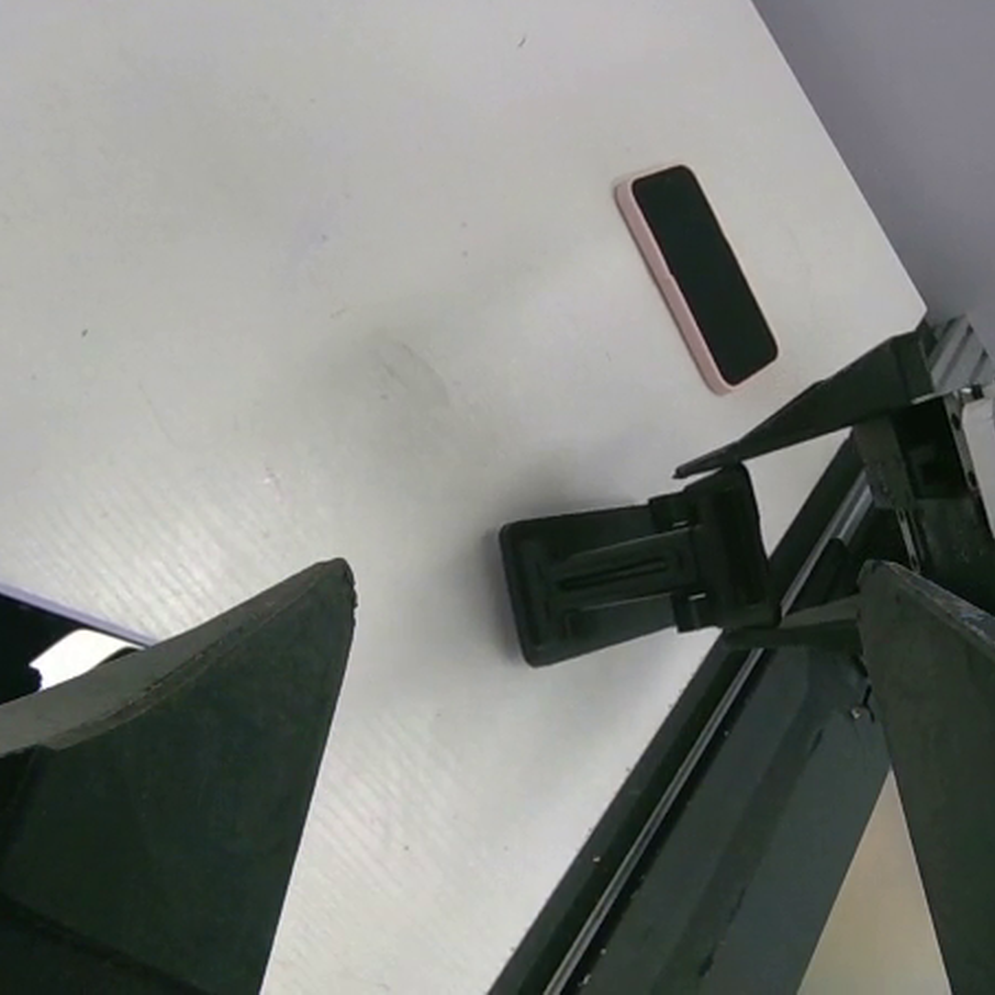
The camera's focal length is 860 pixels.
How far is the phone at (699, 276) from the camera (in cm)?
55.3
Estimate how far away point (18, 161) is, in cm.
32.3
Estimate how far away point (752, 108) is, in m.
0.668
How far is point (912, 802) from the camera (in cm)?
12.6
